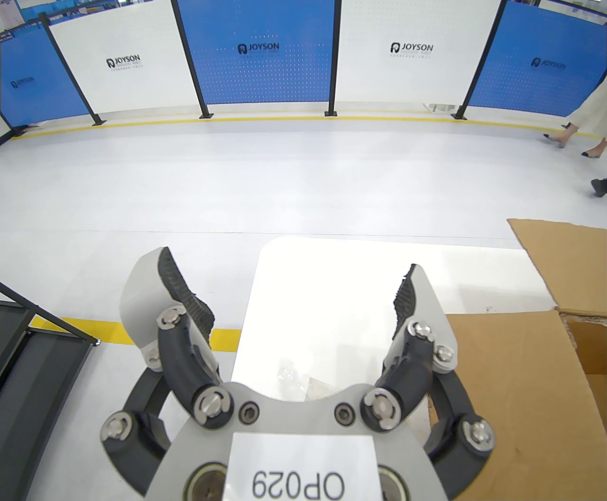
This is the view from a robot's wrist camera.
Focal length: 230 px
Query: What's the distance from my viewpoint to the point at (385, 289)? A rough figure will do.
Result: 0.4 m
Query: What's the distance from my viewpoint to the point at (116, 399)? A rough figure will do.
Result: 0.9 m
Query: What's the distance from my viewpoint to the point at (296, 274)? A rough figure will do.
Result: 0.4 m
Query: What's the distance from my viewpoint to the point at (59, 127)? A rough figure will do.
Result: 2.6 m
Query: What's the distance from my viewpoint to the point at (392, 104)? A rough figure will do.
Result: 2.4 m
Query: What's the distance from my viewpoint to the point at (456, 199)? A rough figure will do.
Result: 1.6 m
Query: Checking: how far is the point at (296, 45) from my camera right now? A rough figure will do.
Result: 2.0 m
